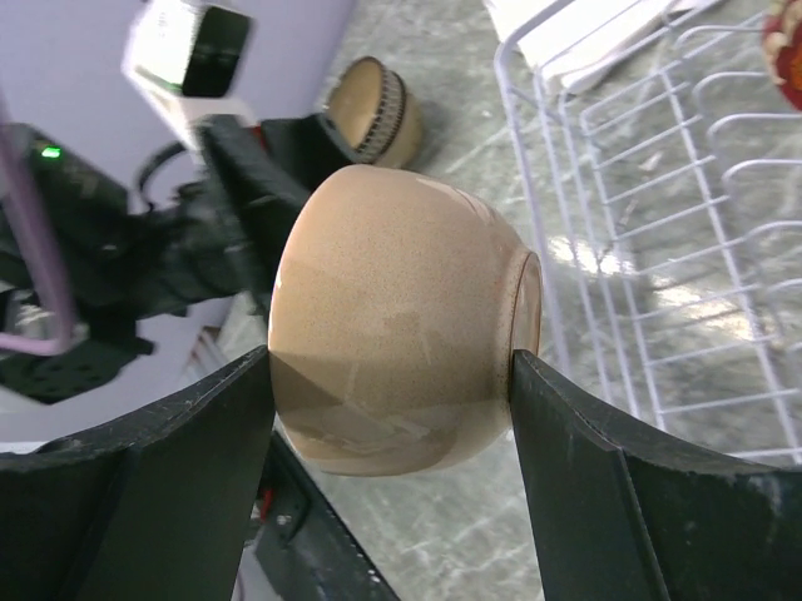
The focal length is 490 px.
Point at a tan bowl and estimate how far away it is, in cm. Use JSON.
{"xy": [401, 326], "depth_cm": 13.4}
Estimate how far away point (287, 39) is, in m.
0.70
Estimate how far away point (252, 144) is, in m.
0.20
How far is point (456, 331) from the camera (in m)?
0.14
